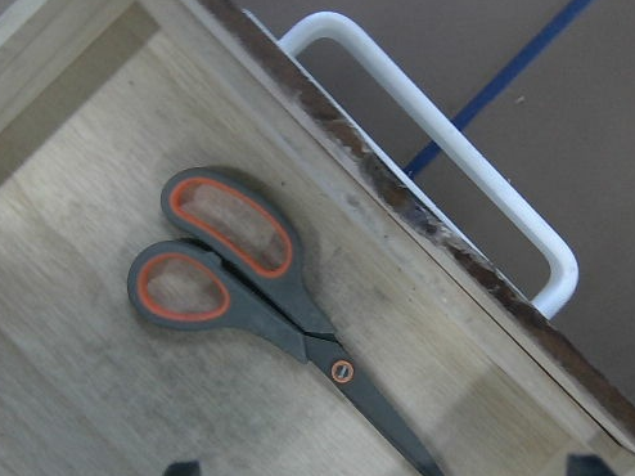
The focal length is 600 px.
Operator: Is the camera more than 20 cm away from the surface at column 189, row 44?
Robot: Yes.
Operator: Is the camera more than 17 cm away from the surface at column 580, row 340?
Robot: Yes.
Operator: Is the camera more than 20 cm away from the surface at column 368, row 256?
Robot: Yes.
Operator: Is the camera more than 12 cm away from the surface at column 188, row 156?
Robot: Yes.
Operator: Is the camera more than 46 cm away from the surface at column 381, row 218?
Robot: No.
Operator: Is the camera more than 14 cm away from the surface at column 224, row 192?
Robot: Yes.
